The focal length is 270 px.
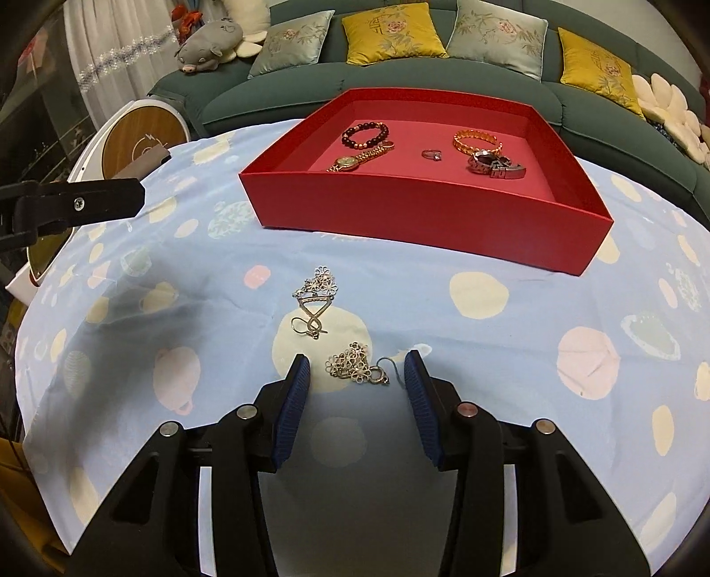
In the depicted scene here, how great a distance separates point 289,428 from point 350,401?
4.0cm

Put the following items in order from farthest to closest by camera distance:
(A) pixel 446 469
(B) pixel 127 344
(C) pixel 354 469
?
(B) pixel 127 344 → (C) pixel 354 469 → (A) pixel 446 469

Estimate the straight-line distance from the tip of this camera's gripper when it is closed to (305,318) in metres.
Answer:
0.039

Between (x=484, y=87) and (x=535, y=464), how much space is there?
0.886m

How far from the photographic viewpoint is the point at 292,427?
0.088 m

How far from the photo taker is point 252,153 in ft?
1.022

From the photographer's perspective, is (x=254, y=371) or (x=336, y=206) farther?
(x=336, y=206)

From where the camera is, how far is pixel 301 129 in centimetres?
21.9

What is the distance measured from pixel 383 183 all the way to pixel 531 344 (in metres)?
0.117

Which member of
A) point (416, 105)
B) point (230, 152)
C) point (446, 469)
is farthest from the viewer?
point (230, 152)

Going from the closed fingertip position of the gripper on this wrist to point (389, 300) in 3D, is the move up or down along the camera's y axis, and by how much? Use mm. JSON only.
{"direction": "up", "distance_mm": 30}

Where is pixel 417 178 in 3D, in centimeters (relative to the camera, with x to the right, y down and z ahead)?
(3.2, -5.6, 13.0)

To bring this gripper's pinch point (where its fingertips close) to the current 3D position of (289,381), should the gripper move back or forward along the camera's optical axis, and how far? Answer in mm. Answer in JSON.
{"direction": "back", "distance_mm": 32}

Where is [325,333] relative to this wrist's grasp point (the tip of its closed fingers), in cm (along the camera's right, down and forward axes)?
(-1.7, -1.3, 1.2)

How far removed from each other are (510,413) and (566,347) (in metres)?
0.052

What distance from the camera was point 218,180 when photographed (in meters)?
0.278

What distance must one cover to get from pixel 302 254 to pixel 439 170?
148 mm

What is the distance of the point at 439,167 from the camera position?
0.749ft

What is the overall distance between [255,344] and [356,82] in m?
0.893

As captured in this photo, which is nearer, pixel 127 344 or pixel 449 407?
pixel 449 407

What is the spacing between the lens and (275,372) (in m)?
0.131

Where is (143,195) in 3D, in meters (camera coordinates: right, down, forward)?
(-0.101, -0.044, 0.095)

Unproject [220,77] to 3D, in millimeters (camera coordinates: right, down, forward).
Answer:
(-667, -1036, 923)

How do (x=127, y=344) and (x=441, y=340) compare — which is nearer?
(x=441, y=340)

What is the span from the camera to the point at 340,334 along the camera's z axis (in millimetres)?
139

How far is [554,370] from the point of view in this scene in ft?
0.352

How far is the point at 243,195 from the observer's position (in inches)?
9.63
